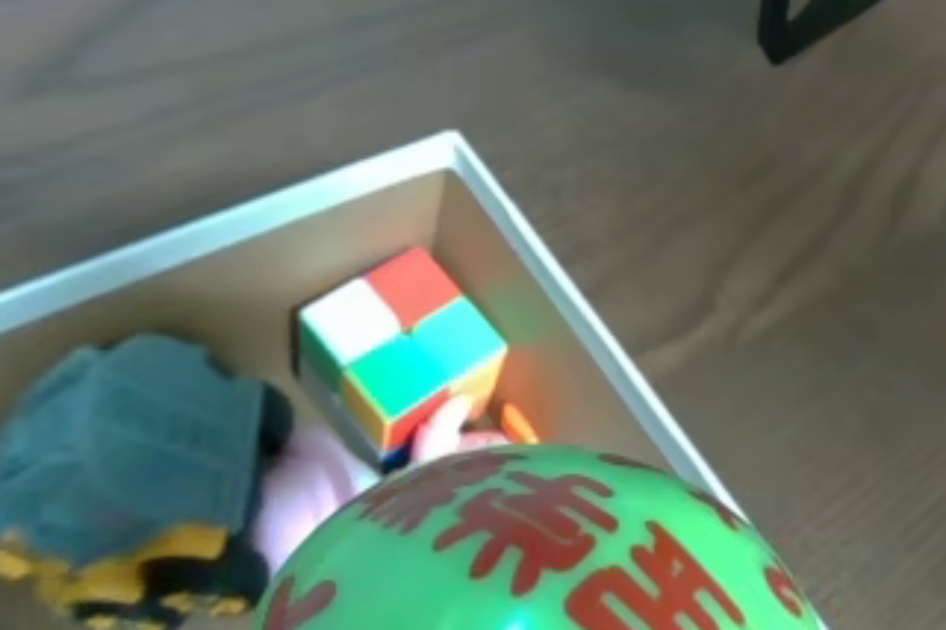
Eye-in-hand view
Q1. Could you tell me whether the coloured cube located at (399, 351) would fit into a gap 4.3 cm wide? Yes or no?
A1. No

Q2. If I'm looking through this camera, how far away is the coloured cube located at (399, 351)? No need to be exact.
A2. It's 30 cm away.

